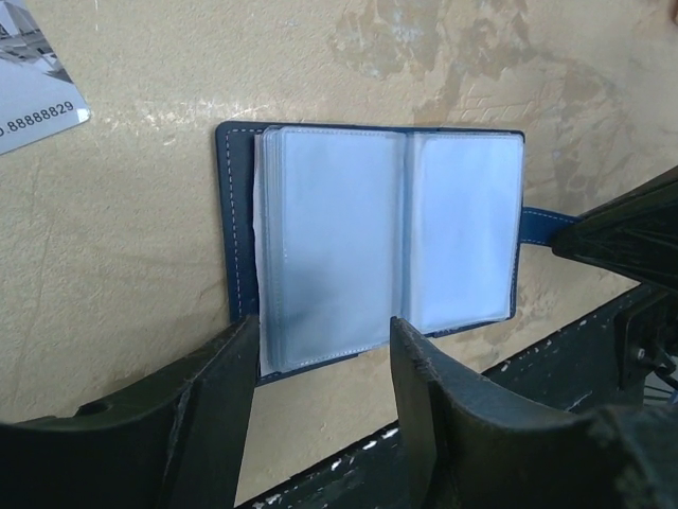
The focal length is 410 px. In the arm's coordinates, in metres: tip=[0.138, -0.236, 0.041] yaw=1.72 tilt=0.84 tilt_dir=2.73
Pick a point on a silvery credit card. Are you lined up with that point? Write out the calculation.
Silvery credit card: at (40, 101)
Where the gripper would land, going straight down: (299, 312)
Gap right in the picture ≈ -0.079 m
Gap up in the picture ≈ 0.073 m
Picture right, in the arm's axes = (cos(yaw), sin(yaw)) = (cos(1.72), sin(1.72)) = (-0.149, 0.989)
Picture up, in the arm's axes = (-sin(yaw), cos(yaw)) = (-0.989, -0.149)
Move = gap right × picture right + gap up × picture up = -0.079 × (-0.149, 0.989) + 0.073 × (-0.989, -0.149) = (-0.060, -0.089) m
Target = tip + move = (0.138, -0.236) + (-0.060, -0.089) = (0.078, -0.325) m
Distance to move = √((-0.060)² + (-0.089)²) = 0.107 m
Lined up (within 0.02 m)? 0.107 ≥ 0.02, so no
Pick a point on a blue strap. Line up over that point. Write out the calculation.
Blue strap: at (540, 225)
Where the gripper would land, going straight down: (299, 312)
Gap right in the picture ≈ 0.147 m
Gap up in the picture ≈ 0.029 m
Picture right, in the arm's axes = (cos(yaw), sin(yaw)) = (cos(1.72), sin(1.72)) = (-0.149, 0.989)
Picture up, in the arm's axes = (-sin(yaw), cos(yaw)) = (-0.989, -0.149)
Move = gap right × picture right + gap up × picture up = 0.147 × (-0.149, 0.989) + 0.029 × (-0.989, -0.149) = (-0.051, 0.141) m
Target = tip + move = (0.138, -0.236) + (-0.051, 0.141) = (0.087, -0.095) m
Distance to move = √((-0.051)² + 0.141²) = 0.150 m
Lined up already (within 0.02 m)? 0.150 ≥ 0.02, so no
